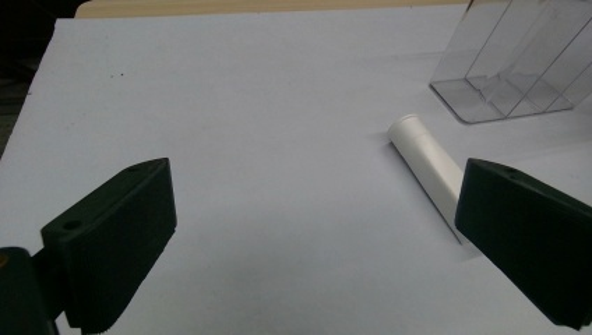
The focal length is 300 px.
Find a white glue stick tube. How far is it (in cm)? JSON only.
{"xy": [436, 170], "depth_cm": 19.1}
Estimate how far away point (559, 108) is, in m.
0.271
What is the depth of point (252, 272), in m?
0.162
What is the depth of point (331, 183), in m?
0.204
